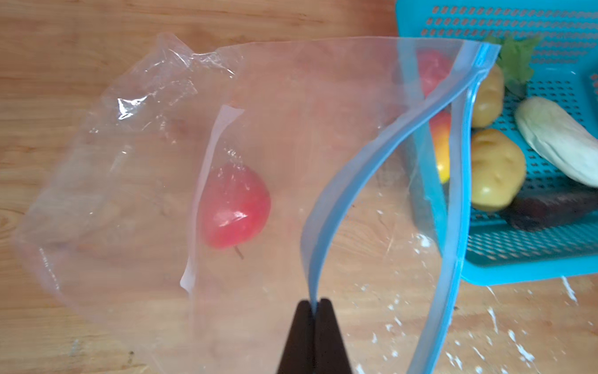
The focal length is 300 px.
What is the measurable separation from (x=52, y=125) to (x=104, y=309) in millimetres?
186

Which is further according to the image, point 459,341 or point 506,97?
point 506,97

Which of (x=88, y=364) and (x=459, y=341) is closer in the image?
(x=88, y=364)

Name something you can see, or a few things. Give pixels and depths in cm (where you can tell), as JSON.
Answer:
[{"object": "bag", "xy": [137, 147]}, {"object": "red ball", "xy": [234, 207]}, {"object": "blue zipper", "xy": [344, 185]}, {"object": "teal basket", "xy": [569, 262], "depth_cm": 23.8}, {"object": "wooden table", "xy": [18, 5], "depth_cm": 33.7}]

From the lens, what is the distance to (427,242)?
0.338 meters

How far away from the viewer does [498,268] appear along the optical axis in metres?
0.231

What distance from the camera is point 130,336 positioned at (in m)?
0.298

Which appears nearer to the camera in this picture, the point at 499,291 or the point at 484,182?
the point at 484,182

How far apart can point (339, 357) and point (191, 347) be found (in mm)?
270

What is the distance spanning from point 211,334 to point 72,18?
36.7 centimetres

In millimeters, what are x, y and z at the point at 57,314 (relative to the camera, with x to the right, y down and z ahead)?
(-217, 105, 296)

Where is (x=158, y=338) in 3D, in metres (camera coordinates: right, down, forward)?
(-0.128, 0.127, 0.300)

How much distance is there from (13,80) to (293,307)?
376mm

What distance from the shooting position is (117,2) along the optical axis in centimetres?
35.0

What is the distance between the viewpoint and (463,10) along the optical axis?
295mm

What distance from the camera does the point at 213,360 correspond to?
0.993ft

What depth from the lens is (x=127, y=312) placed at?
0.988 feet

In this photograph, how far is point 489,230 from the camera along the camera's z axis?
1.101 feet
